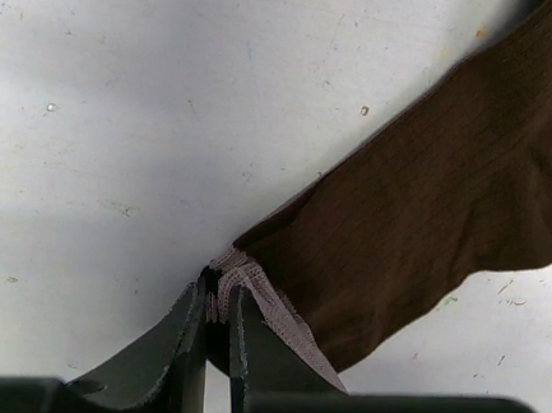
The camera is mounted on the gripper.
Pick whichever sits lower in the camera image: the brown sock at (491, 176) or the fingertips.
In the camera image, the fingertips appear lower than the brown sock at (491, 176).
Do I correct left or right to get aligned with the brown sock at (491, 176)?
Pretty sure it's right.
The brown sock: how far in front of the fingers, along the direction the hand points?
Close to 46 millimetres.
